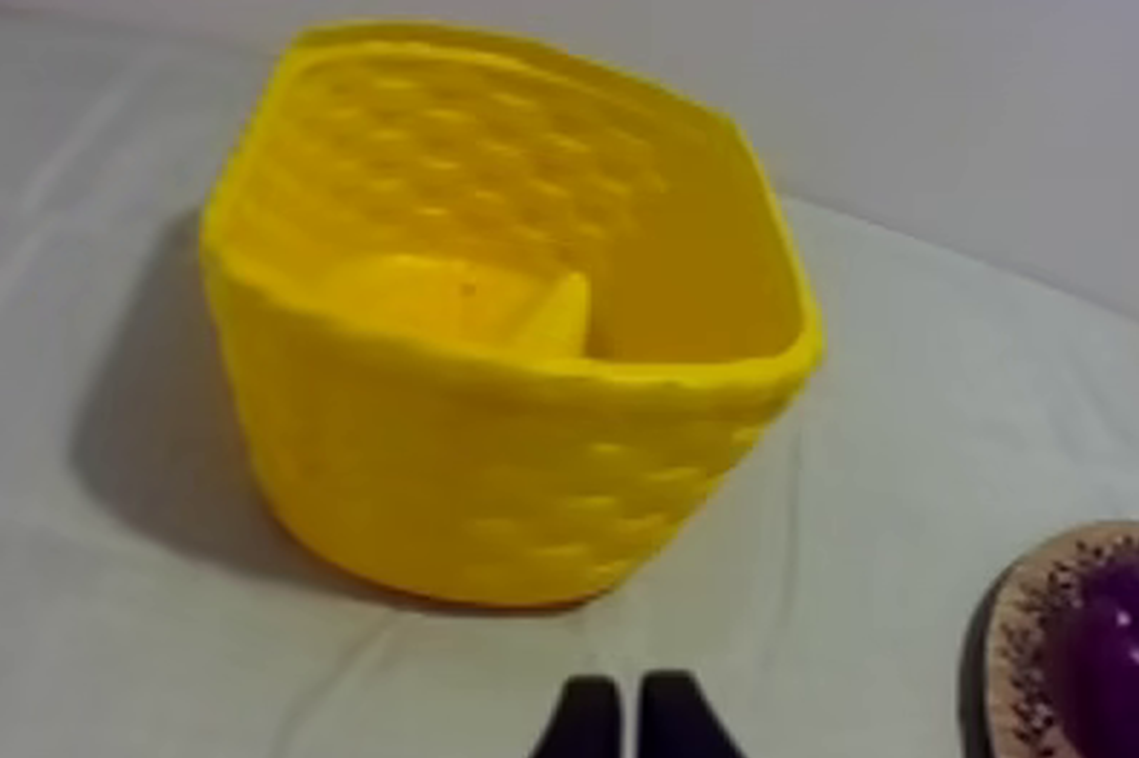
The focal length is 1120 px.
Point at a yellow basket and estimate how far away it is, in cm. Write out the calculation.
Pixel: (511, 497)
Edges: (206, 211), (762, 433)
Span in the image = sqrt((762 - 206)^2 + (433 - 211)^2) = 599 px
Real span ≈ 18.3 cm
Depth = focal length * real span / span in the image = 1120 * 18.3 / 599 = 34.2 cm
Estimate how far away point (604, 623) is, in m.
0.393
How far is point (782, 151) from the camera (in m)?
0.670
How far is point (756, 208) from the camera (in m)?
0.408
